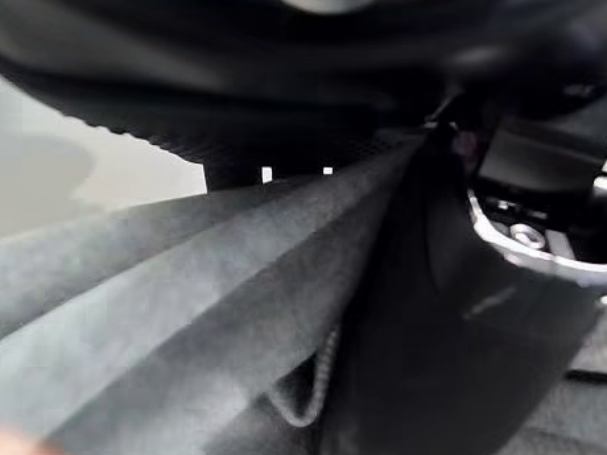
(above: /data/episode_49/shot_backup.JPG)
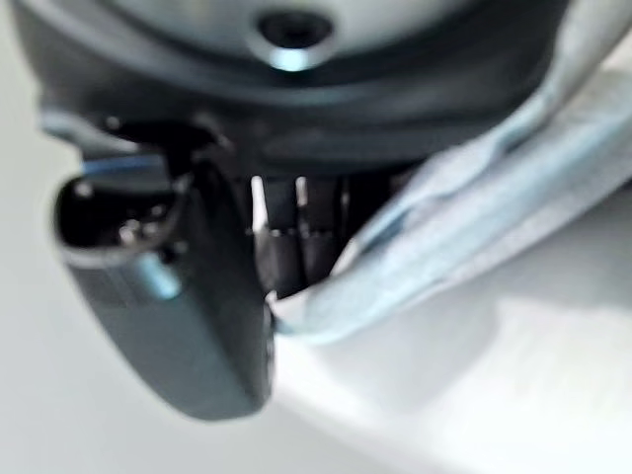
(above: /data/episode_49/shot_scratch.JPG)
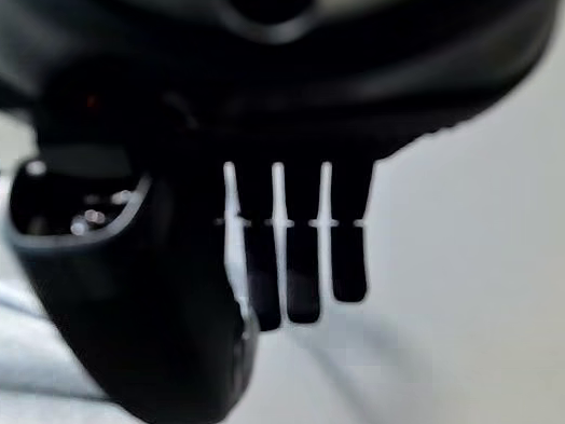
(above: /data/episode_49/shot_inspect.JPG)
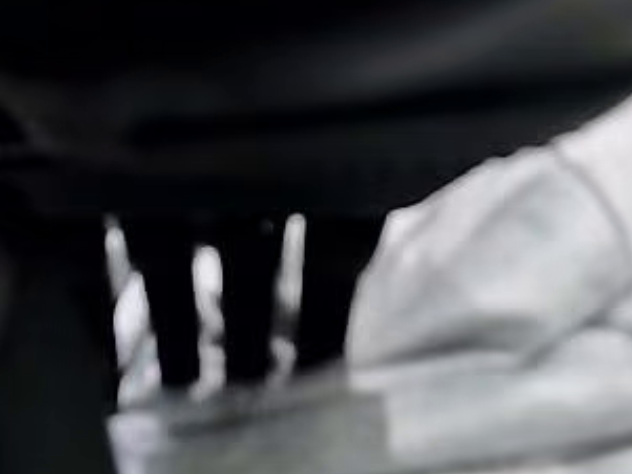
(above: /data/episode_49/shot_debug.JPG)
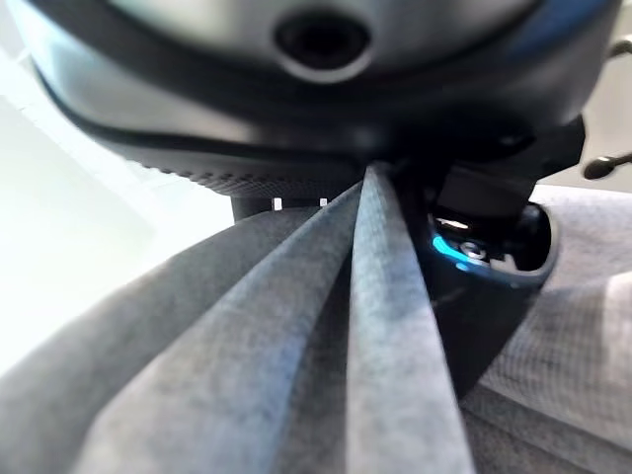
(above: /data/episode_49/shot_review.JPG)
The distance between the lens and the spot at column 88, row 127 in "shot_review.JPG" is 0.061 meters.
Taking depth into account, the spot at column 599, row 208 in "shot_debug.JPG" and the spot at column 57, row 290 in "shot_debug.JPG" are 0.130 meters apart.
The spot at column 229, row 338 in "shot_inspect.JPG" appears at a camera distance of 0.094 meters.
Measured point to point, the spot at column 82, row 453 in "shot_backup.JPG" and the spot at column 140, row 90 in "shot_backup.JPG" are 0.061 meters apart.
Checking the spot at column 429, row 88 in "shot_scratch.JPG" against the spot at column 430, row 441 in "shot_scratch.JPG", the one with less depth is the spot at column 429, row 88 in "shot_scratch.JPG".
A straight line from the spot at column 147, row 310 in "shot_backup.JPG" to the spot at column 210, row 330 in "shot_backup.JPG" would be 0.011 meters long.
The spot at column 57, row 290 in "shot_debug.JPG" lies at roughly 0.068 meters from the camera.
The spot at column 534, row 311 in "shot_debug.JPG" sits 0.142 meters from the camera.
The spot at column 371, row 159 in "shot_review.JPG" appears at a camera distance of 0.073 meters.
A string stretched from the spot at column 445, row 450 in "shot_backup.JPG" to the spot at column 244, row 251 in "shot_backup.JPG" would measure 0.056 meters.
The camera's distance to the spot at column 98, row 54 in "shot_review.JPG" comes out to 0.047 meters.
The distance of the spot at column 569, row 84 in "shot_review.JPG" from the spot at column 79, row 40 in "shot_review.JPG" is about 0.082 meters.
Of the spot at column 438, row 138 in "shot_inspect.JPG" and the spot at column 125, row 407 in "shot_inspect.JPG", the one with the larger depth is the spot at column 438, row 138 in "shot_inspect.JPG".
